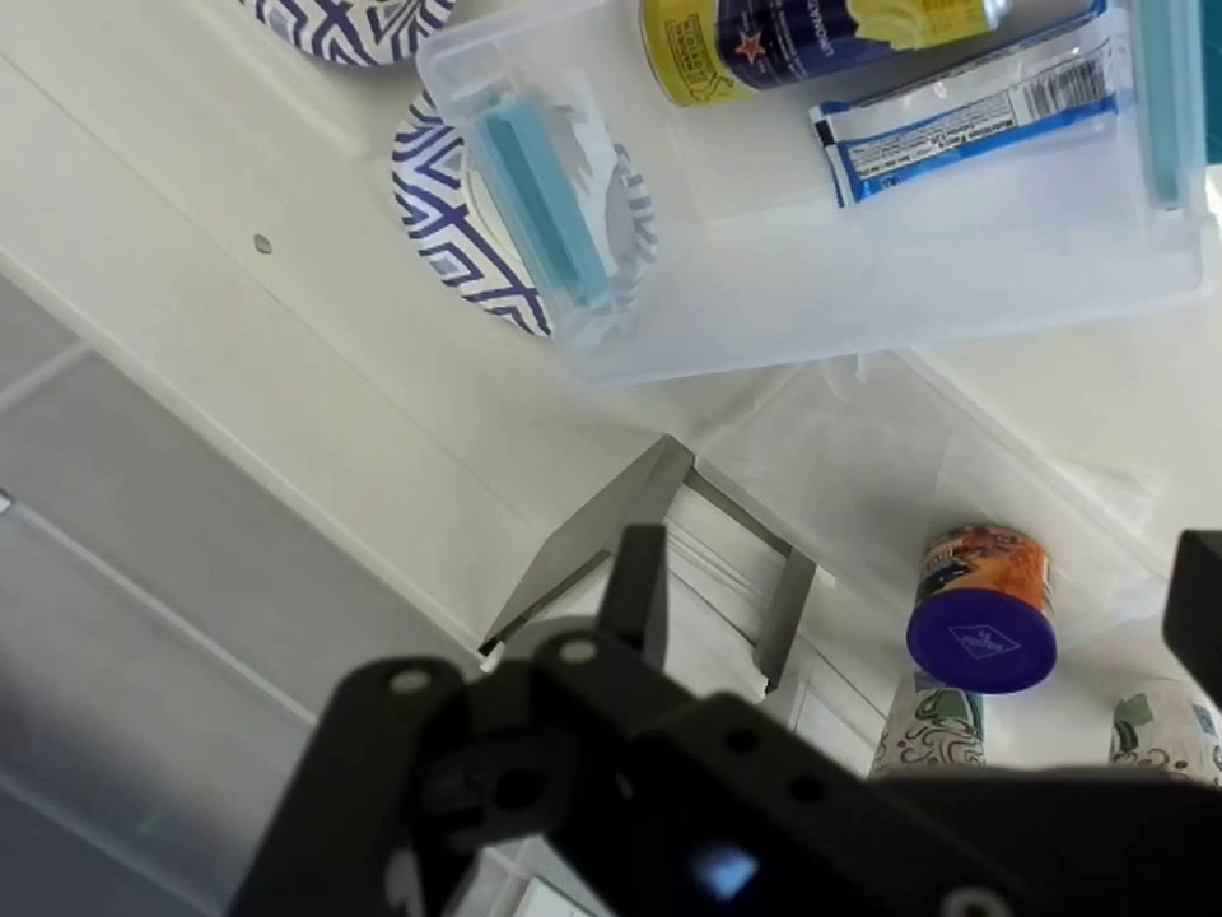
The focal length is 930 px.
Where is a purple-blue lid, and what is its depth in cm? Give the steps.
Pixel: (978, 634)
Endpoints: (906, 641), (1055, 641)
Span in pixels = 1055 − 906 = 149 px
Actual span ≈ 8.6 cm
Distance = focal length × actual span ÷ span in pixels = 930 × 8.6 ÷ 149 = 53.7 cm
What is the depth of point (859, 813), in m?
0.080
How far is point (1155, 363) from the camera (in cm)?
48.7
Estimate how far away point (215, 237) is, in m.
0.605
